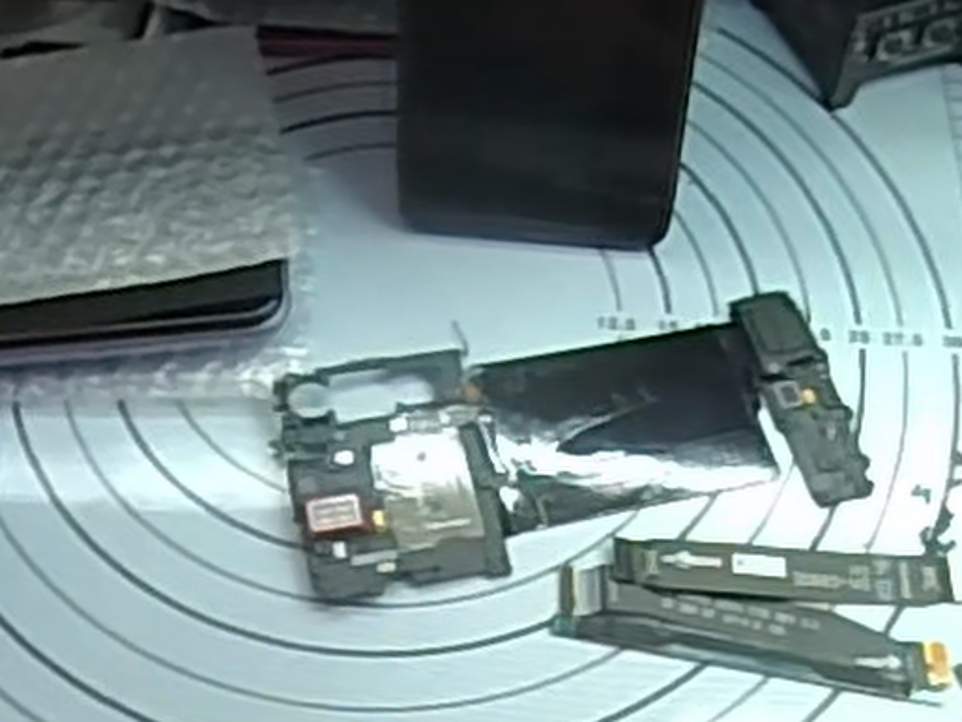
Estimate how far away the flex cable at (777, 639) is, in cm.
33.1
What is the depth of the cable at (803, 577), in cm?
34.0
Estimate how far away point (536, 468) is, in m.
0.356
